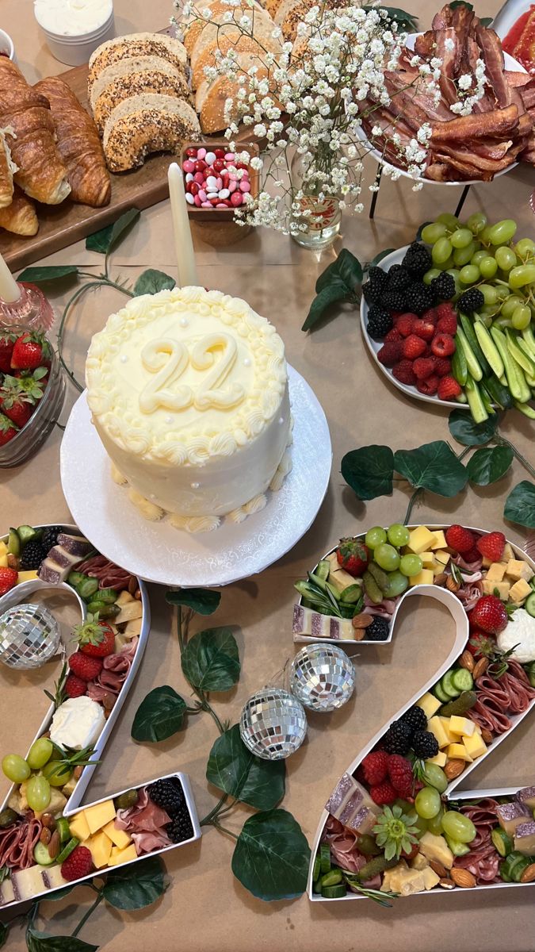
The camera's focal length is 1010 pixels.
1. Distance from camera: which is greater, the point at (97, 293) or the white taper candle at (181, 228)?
point at (97, 293)
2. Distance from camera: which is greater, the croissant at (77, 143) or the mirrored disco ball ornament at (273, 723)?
croissant
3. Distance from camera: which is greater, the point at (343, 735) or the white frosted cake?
point at (343, 735)
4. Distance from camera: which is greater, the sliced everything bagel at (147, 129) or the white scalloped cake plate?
sliced everything bagel
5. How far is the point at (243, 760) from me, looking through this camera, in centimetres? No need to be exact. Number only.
95
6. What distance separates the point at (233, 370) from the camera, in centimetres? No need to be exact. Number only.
85
